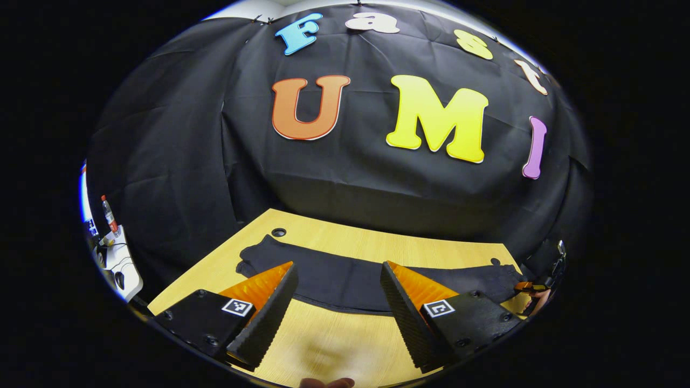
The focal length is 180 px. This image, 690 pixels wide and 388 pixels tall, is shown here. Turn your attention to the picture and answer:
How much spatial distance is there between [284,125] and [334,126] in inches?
8.12

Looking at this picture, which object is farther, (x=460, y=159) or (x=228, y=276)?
(x=460, y=159)

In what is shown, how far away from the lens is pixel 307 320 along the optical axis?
0.861 ft

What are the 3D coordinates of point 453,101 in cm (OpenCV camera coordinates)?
(35.8, -36.0, 40.0)

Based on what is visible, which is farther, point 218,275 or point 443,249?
point 443,249

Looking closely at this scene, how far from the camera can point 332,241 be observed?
1.801ft

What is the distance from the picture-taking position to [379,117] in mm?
493

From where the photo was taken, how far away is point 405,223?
0.604 m

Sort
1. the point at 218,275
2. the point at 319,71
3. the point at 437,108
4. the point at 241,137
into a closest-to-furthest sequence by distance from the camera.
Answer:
the point at 218,275, the point at 437,108, the point at 319,71, the point at 241,137

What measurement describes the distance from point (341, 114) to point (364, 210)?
0.392 metres

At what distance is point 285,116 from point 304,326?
0.739m

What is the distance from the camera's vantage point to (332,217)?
26.27 inches

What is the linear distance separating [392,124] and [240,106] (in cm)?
64.3

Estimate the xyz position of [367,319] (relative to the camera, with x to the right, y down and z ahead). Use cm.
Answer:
(4.9, 29.3, 27.8)

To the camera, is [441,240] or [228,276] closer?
[228,276]

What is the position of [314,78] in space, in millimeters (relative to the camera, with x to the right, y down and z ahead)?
(-114, -509, 496)

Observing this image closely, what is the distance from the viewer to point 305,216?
27.49 inches

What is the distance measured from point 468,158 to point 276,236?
2.330 ft

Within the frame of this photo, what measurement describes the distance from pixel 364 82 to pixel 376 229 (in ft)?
2.007

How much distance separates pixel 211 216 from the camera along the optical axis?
2.154 ft

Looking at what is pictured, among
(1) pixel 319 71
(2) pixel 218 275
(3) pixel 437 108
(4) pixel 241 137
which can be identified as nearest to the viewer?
(2) pixel 218 275

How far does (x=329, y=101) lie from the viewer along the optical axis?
513 millimetres

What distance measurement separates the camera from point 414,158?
511 millimetres
